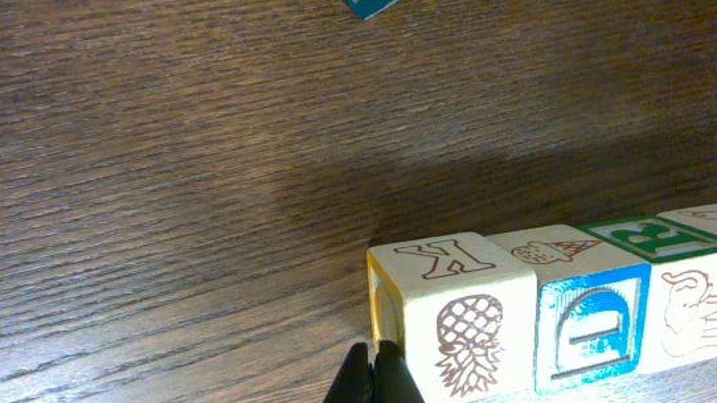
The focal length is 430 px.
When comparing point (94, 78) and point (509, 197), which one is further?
point (509, 197)

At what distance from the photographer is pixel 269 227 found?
106 millimetres

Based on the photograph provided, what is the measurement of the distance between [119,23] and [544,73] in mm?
99

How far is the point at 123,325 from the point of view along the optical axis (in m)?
0.105

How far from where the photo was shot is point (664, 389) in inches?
5.89

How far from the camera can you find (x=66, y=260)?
9.9cm

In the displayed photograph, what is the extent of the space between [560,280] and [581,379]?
1.11 inches

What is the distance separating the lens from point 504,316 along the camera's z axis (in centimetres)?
8.9

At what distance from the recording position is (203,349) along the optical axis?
110 millimetres

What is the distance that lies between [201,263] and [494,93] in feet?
0.277

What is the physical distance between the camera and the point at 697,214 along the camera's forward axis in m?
0.121

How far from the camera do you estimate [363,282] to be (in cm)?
11.5

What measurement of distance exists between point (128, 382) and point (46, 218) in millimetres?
45

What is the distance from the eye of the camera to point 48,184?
0.094m

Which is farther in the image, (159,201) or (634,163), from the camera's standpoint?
(634,163)

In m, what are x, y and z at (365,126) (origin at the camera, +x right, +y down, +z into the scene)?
(0.002, -0.018, 0.105)

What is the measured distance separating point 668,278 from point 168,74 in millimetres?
121

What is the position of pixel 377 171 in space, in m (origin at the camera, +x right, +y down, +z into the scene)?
(0.005, -0.008, 0.108)

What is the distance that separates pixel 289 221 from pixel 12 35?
0.066 m

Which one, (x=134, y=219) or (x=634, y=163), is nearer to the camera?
(x=134, y=219)

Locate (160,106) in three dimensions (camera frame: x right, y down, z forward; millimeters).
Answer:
(-43, -21, 95)
